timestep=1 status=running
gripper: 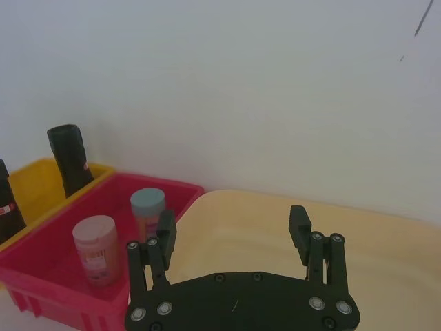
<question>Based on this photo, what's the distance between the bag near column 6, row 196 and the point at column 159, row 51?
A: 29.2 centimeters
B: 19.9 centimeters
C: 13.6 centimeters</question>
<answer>A</answer>
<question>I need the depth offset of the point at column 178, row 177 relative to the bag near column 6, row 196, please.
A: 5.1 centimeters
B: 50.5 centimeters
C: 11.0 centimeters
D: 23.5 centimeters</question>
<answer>C</answer>
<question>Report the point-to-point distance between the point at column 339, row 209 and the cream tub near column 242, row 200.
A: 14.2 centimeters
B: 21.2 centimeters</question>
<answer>A</answer>
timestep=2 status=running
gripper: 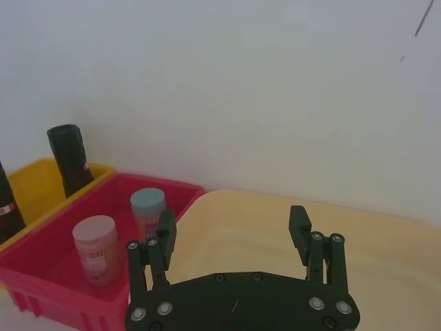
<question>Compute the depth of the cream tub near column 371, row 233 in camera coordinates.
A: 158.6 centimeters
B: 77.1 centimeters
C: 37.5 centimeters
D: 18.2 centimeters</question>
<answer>C</answer>
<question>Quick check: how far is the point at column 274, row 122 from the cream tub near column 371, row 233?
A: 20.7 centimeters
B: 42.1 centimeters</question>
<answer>A</answer>
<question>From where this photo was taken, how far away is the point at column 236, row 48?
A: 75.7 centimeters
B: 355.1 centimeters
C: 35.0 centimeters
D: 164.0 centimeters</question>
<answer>C</answer>
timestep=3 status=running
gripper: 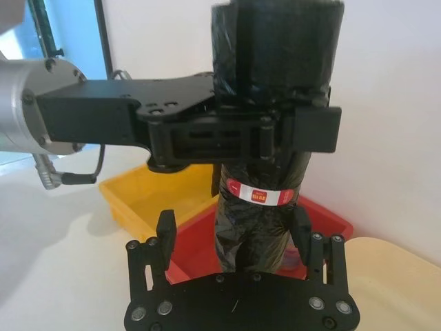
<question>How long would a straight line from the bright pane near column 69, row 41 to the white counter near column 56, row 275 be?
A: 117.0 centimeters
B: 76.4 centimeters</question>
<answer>A</answer>
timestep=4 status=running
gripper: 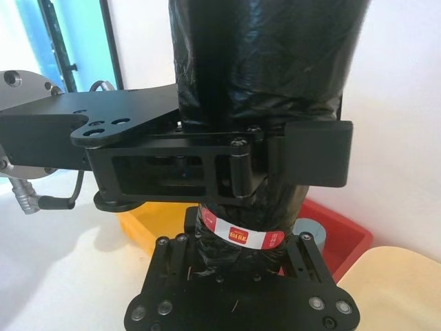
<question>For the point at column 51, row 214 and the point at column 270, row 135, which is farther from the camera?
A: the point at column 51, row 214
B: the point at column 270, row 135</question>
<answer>A</answer>
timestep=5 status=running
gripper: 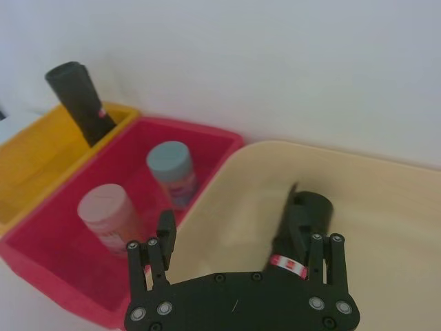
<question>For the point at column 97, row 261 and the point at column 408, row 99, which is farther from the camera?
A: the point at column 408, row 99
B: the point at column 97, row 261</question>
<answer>B</answer>
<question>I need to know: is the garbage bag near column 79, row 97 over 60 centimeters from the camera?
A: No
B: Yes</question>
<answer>A</answer>
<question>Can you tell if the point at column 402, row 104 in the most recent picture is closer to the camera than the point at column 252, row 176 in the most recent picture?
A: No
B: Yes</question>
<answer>B</answer>
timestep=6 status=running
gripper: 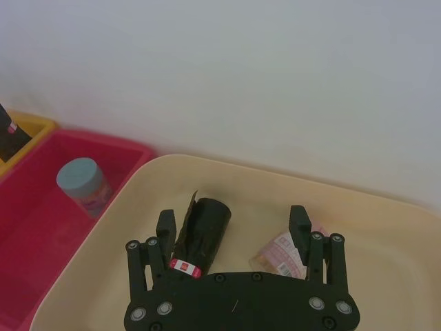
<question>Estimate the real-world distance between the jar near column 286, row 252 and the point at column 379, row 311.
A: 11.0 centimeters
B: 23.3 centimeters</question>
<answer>A</answer>
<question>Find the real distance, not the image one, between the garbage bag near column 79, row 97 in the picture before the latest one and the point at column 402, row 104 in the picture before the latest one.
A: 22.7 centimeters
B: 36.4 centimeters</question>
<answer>B</answer>
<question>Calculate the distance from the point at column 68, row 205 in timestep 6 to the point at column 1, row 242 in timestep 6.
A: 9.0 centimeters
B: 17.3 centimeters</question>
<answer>A</answer>
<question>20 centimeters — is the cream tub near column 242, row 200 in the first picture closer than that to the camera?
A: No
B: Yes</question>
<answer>A</answer>
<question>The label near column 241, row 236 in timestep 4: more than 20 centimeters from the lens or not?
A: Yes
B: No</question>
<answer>B</answer>
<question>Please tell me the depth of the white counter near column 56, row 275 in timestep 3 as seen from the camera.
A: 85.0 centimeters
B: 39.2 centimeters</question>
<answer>B</answer>
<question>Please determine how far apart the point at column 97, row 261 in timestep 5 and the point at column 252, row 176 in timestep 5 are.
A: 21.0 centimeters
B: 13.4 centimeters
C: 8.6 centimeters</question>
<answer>A</answer>
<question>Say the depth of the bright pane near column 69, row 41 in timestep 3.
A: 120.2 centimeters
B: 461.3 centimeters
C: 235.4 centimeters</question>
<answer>A</answer>
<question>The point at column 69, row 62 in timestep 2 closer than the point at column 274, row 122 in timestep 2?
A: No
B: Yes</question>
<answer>A</answer>
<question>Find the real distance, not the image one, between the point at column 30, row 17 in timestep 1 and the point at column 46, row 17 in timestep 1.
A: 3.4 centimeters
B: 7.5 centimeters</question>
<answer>A</answer>
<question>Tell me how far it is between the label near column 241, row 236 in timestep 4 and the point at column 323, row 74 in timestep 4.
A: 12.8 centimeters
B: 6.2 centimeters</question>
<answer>B</answer>
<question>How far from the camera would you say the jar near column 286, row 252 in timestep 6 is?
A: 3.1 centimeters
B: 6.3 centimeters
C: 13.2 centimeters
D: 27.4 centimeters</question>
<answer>D</answer>
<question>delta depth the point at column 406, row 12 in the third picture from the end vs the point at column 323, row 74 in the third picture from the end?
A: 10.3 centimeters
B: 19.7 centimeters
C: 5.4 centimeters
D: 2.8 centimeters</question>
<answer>B</answer>
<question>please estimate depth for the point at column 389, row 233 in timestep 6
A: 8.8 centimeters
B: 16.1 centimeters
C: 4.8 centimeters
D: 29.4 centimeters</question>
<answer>D</answer>
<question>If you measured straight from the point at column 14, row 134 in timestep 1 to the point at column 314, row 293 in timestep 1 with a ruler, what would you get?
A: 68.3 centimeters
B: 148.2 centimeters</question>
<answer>A</answer>
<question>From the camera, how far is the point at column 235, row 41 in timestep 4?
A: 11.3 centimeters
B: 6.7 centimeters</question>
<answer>B</answer>
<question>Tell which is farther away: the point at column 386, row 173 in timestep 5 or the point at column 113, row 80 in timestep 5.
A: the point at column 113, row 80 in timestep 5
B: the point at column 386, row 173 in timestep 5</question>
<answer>A</answer>
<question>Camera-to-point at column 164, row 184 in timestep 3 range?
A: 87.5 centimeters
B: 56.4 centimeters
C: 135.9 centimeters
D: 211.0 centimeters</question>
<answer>B</answer>
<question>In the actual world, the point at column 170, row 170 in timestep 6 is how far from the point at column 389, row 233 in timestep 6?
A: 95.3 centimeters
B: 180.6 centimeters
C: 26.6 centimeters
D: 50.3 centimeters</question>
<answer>C</answer>
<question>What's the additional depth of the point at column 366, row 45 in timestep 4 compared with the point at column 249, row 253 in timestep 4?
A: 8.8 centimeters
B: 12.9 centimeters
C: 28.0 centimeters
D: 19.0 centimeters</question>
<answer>D</answer>
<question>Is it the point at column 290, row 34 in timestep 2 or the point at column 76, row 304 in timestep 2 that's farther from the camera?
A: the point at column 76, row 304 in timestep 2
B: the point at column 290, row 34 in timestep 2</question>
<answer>B</answer>
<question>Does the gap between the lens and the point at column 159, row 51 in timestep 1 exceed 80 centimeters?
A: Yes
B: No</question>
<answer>B</answer>
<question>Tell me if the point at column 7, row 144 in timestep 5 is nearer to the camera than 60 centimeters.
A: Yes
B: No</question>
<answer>A</answer>
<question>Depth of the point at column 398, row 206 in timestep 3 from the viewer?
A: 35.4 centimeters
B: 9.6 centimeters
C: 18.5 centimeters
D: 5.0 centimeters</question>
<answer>A</answer>
